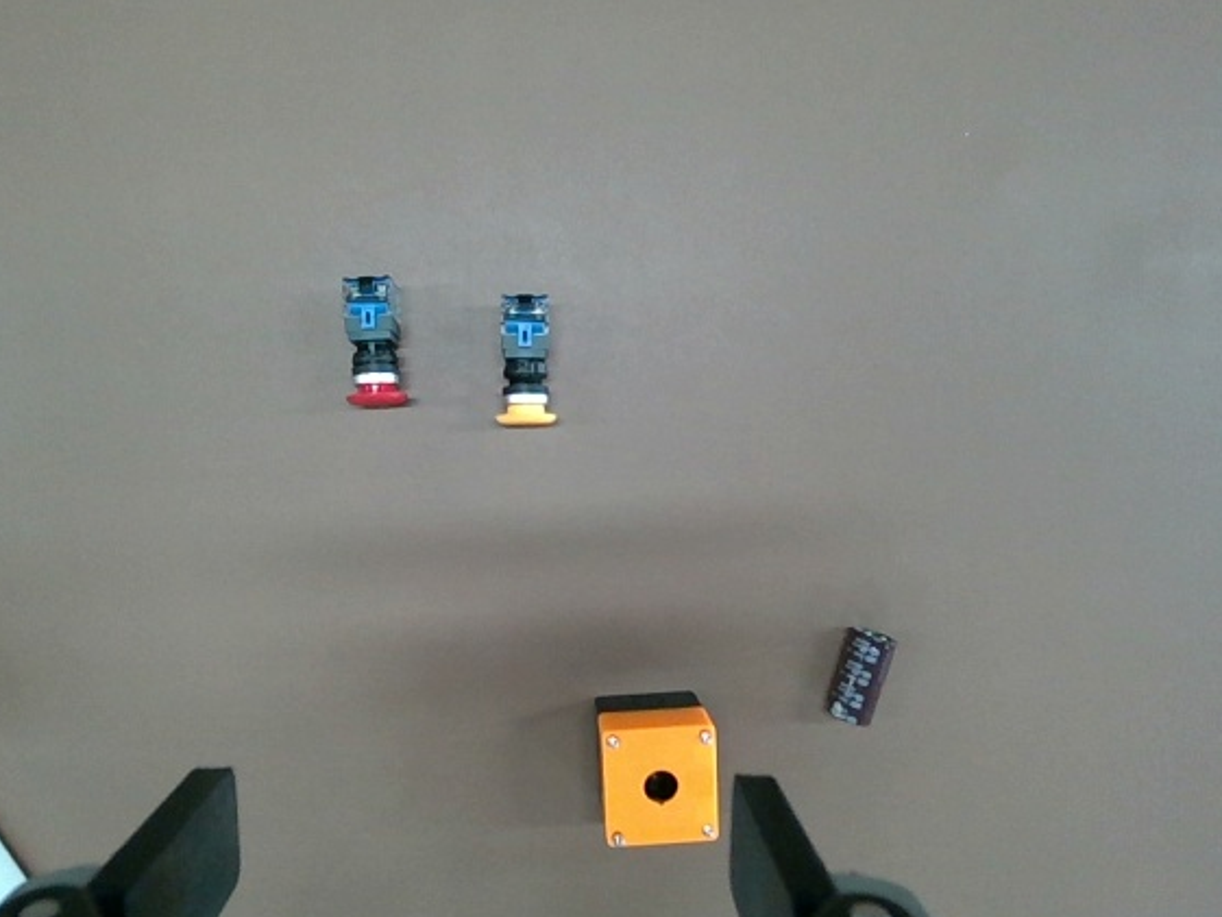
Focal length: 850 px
Q1. How wide is the orange box at (661, 791) from the gripper's point of view (centimeters)? Roughly is fine.
A1. 7 centimetres

Q2. Estimate how far from the lens the orange box at (661, 791) is. Use centimeters. Roughly is fine.
A2. 54 centimetres

